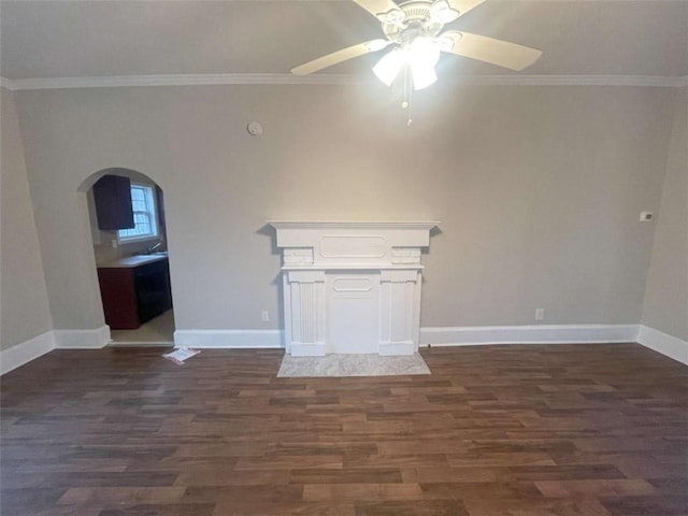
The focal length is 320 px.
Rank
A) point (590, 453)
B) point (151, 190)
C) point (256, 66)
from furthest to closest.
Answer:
point (151, 190) → point (256, 66) → point (590, 453)

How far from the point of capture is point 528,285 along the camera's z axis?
3381 mm

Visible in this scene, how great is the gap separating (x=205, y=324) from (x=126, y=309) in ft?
4.09

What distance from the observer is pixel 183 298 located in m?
3.32

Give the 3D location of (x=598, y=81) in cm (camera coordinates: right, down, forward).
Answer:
(239, -166, 302)

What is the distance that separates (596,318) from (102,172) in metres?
5.34

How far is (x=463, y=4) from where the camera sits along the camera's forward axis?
1.41m

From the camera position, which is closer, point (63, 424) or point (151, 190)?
point (63, 424)

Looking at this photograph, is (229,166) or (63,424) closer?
(63,424)

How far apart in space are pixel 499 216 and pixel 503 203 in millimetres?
133

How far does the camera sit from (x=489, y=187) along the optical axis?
10.5ft

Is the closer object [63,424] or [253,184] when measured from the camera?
[63,424]

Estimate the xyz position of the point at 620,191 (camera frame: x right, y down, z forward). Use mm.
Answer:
(2783, -665, 3234)

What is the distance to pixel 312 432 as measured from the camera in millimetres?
2131

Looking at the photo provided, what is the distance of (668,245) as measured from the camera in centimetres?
321

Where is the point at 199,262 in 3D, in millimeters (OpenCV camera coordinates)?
(-1470, 49, 3270)

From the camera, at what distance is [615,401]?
96.9 inches

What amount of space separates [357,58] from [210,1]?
1.14 meters

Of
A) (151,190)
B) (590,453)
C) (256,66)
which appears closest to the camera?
(590,453)

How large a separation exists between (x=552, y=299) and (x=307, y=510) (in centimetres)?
310

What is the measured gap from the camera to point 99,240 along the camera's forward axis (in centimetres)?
409

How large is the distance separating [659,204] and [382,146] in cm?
288

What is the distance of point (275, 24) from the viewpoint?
7.64 ft
